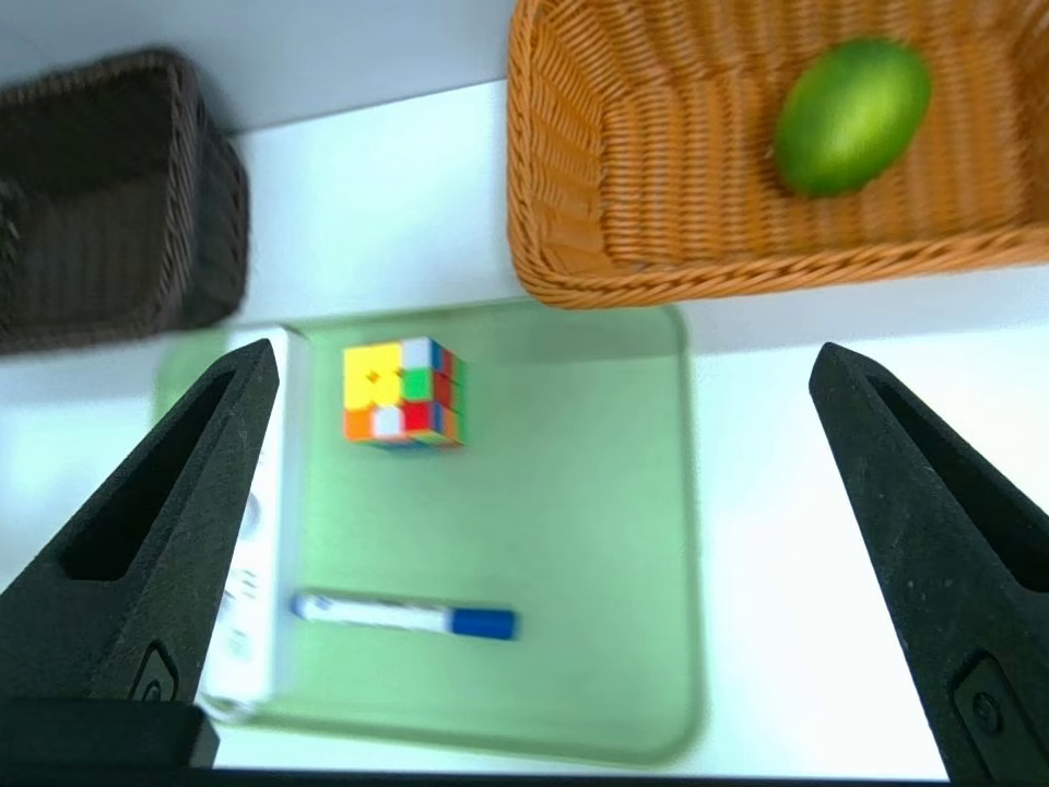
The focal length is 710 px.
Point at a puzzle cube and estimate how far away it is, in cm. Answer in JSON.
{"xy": [403, 375], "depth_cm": 41.0}
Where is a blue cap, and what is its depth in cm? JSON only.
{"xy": [491, 624], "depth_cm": 41.0}
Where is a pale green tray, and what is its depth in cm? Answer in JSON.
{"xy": [534, 523], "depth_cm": 42.8}
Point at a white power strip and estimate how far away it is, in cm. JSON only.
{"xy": [248, 652], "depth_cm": 43.8}
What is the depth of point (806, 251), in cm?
39.2
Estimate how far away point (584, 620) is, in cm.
40.8
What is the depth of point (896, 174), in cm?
38.3
